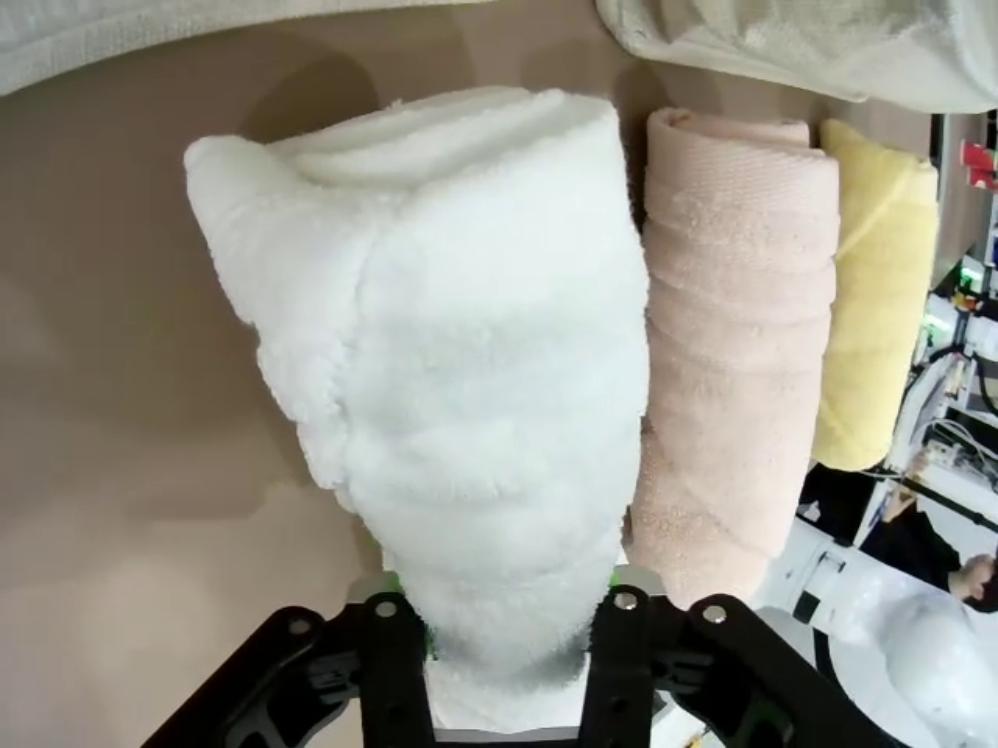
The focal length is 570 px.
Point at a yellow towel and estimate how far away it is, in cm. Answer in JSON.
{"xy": [884, 256], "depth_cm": 26.3}
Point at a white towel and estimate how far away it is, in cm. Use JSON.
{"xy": [431, 264], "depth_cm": 7.1}
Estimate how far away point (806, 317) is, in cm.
18.3
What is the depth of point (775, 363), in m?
0.188
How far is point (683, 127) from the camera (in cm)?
17.7
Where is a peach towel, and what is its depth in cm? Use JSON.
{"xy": [739, 195], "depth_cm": 16.7}
